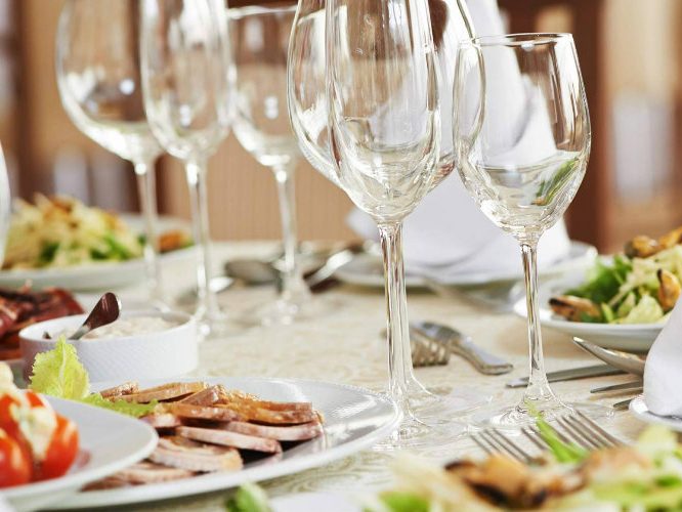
estimated 3D distance, the knife near x=570, y=375 to the white bowl near x=123, y=348 - 0.3 meters
foreground pick, the knife near x=570, y=375 vs the salad plate near x=375, y=276 - The knife
farther target (the spot at pixel x=75, y=15, the white bowl near x=123, y=348) - The spot at pixel x=75, y=15
